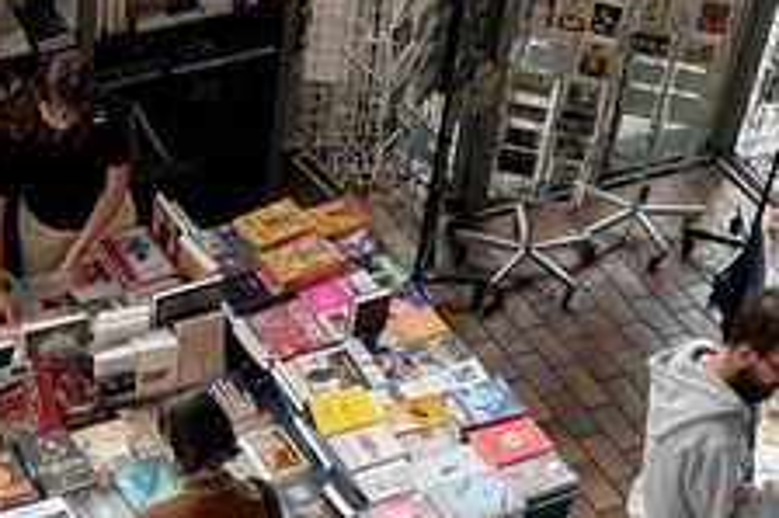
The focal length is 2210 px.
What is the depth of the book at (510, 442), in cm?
714.1
